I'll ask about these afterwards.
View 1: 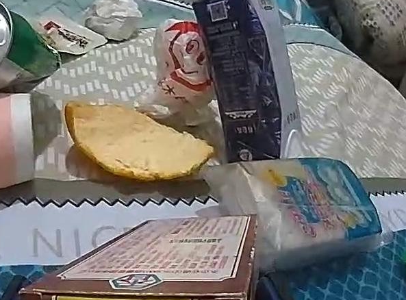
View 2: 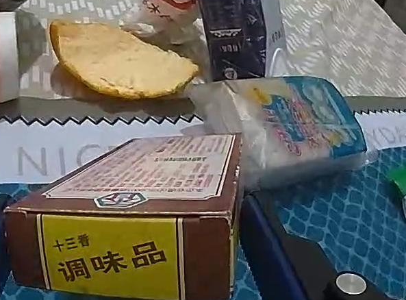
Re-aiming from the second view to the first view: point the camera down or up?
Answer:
up
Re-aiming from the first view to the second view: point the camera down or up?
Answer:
down
